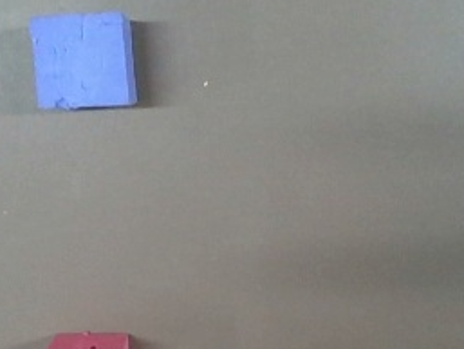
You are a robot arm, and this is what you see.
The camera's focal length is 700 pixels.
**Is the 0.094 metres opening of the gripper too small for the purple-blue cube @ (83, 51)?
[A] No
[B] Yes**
A

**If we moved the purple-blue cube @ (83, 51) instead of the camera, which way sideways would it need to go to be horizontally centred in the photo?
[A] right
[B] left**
A

